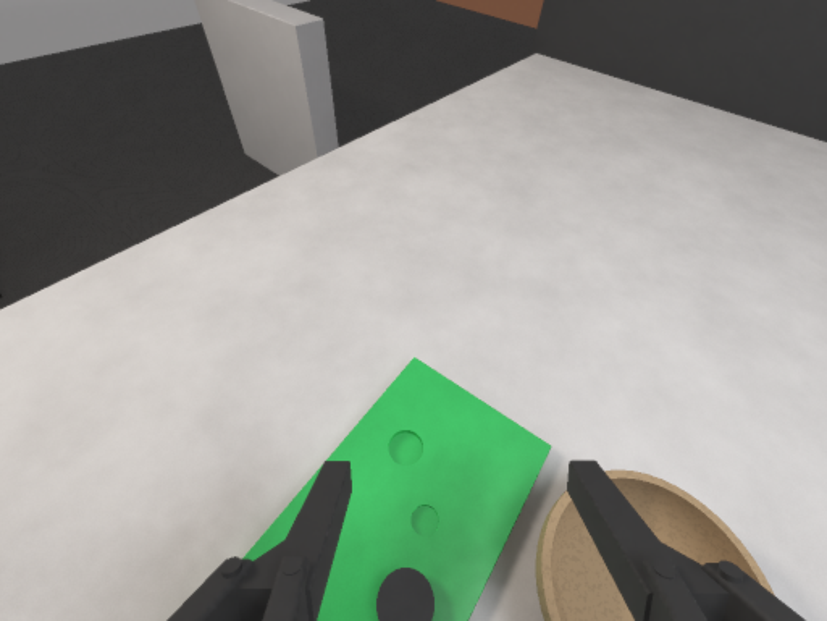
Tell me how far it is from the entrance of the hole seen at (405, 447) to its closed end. roughly 0.5 cm
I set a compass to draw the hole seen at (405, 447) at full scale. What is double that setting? roughly 2.1 cm
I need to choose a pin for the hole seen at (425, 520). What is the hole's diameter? roughly 1.5 cm
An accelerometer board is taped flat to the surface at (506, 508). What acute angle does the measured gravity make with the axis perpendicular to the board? roughly 0°
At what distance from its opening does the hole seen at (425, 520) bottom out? roughly 0.3 cm
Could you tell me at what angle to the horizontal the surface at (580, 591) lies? roughly 0°
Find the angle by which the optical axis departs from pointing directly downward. roughly 38°
